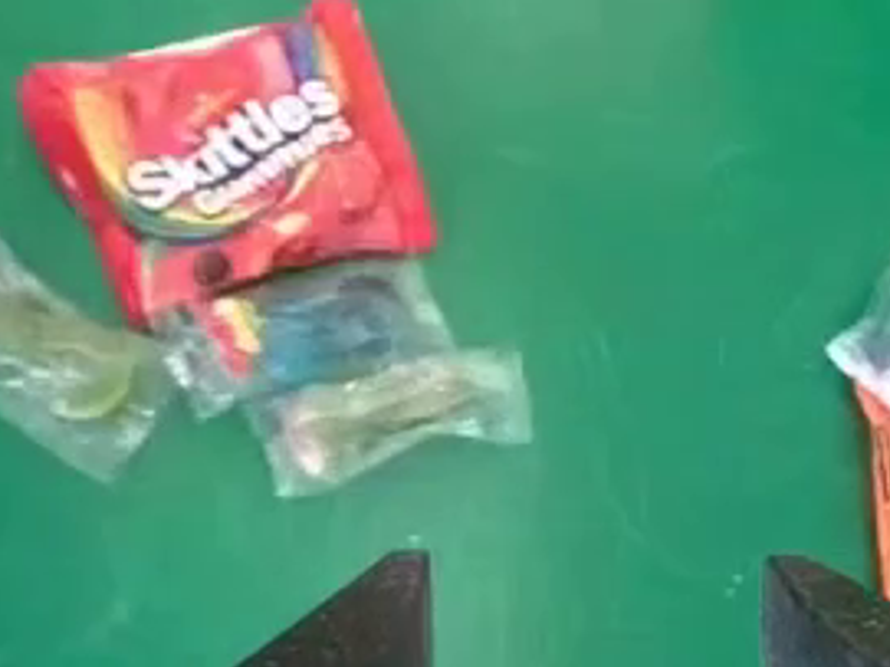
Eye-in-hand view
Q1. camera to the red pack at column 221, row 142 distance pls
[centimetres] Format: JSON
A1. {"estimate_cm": 28.5}

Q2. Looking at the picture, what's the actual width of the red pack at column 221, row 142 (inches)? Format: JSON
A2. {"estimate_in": 3.5}

